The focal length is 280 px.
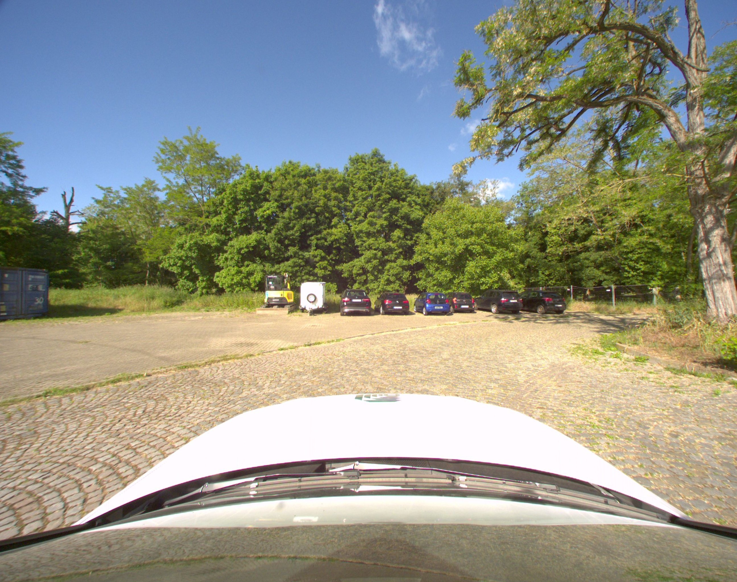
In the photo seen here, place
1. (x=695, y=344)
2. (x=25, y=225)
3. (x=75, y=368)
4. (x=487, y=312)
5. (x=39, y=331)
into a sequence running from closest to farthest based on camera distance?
1. (x=75, y=368)
2. (x=695, y=344)
3. (x=39, y=331)
4. (x=487, y=312)
5. (x=25, y=225)

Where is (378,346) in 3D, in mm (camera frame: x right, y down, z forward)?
(129, 1536, 7537)

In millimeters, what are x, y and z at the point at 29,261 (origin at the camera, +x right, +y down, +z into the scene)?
(-35175, -2761, 28144)

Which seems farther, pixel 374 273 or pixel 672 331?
pixel 374 273

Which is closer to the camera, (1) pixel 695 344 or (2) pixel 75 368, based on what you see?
(2) pixel 75 368

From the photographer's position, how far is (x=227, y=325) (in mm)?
12562

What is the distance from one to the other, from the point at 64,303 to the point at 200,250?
1223 cm

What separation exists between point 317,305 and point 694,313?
622 inches

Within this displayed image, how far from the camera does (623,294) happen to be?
4092 centimetres

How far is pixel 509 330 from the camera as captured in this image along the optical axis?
11.0m

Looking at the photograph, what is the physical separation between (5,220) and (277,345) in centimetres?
2987

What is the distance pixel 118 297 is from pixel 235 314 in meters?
9.63

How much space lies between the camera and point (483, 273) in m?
25.8

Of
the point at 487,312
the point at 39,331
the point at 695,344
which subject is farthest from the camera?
the point at 487,312

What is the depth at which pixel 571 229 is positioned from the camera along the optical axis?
1534 inches

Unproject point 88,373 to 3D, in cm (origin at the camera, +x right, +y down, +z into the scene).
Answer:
(-539, 157, 521)

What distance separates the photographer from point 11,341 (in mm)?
8233

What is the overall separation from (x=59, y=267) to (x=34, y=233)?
11.5 feet

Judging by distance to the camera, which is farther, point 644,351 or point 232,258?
point 232,258

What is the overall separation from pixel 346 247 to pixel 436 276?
12787 mm

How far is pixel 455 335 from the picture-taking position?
950 centimetres

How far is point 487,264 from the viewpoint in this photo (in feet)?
84.2

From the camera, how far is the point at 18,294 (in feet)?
45.1
